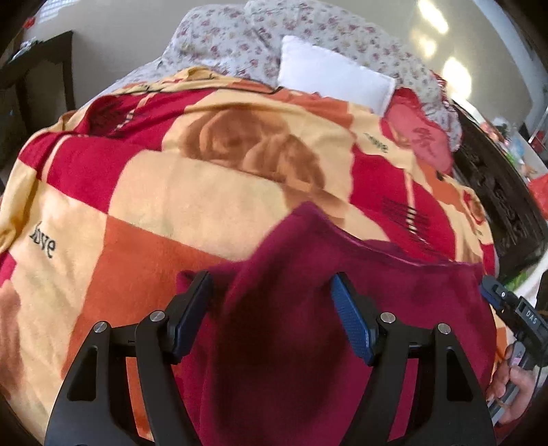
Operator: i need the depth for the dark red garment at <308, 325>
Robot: About 117 mm
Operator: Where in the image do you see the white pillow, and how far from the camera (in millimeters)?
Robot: <332, 73>, 507 mm
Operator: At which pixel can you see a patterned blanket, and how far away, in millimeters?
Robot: <171, 205>, 144 mm
